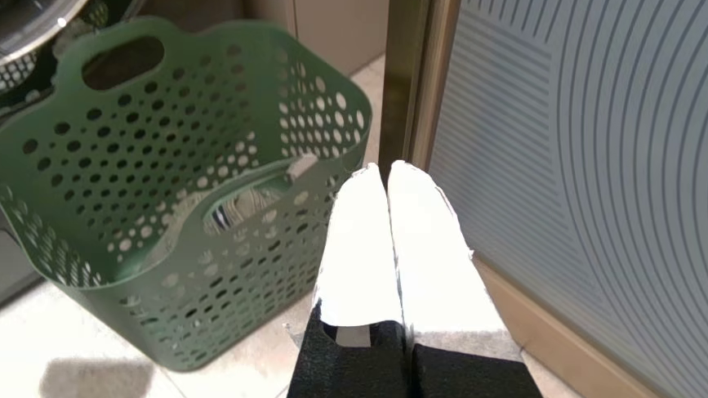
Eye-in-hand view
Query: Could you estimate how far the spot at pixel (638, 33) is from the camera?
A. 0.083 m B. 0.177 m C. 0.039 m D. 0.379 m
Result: D
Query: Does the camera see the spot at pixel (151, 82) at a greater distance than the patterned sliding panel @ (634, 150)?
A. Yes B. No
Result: A
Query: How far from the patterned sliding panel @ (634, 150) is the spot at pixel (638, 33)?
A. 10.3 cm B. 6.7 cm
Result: A
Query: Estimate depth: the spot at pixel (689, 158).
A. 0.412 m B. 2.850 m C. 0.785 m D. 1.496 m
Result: A
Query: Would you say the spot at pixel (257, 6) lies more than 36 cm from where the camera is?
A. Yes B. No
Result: A
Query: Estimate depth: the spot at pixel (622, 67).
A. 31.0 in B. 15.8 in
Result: B
